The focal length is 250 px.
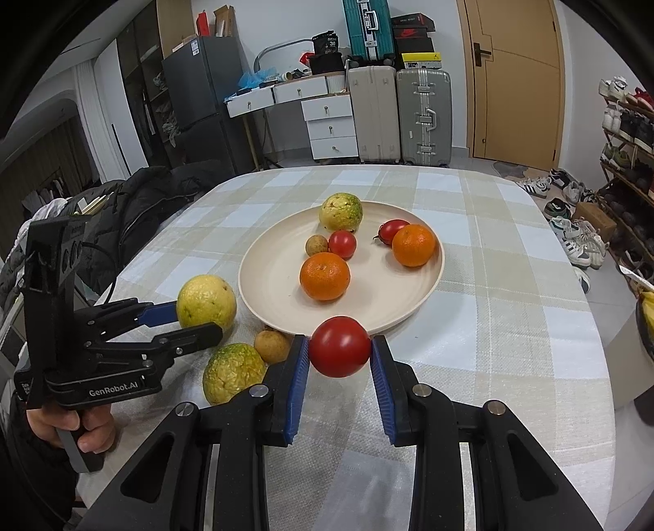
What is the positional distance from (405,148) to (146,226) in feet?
5.11

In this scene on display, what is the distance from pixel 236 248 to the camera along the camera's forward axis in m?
0.32

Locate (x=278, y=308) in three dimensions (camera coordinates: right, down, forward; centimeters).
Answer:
(-5.5, 2.3, 22.3)

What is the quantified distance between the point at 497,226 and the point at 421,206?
11.1 centimetres

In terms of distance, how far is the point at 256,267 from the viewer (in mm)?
254

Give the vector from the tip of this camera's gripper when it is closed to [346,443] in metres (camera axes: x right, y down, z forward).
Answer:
(0.003, 0.066, 0.007)

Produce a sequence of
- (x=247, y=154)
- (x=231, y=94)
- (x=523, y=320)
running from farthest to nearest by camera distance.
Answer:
1. (x=247, y=154)
2. (x=231, y=94)
3. (x=523, y=320)

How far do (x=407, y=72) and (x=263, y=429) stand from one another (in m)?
1.74

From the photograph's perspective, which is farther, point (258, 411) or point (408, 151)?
point (408, 151)

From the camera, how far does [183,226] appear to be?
0.41 metres

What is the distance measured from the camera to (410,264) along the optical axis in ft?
0.74

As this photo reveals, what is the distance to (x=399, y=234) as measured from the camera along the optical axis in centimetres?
22.7

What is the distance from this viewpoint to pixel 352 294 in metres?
0.23

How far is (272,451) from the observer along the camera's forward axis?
0.446 feet

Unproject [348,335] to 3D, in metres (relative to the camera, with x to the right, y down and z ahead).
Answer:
(0.005, 0.024, 0.113)

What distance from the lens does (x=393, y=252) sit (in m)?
0.23

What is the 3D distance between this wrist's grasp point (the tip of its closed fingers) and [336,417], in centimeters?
5.8

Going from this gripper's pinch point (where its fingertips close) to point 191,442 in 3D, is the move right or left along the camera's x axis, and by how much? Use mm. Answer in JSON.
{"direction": "left", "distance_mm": 43}

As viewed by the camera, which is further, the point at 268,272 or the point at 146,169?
the point at 146,169

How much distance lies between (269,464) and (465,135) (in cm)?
233.9

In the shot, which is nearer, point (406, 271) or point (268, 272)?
point (406, 271)

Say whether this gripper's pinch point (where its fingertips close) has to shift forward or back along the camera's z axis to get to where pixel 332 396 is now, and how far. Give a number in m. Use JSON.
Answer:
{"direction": "forward", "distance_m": 0.033}

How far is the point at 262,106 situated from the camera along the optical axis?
4.719 ft

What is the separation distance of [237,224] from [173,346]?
27.5cm

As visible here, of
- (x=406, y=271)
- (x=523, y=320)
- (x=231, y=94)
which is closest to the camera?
(x=523, y=320)

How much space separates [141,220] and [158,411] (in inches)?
27.05

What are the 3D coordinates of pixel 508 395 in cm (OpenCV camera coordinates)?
(12.1, 8.0, 13.6)
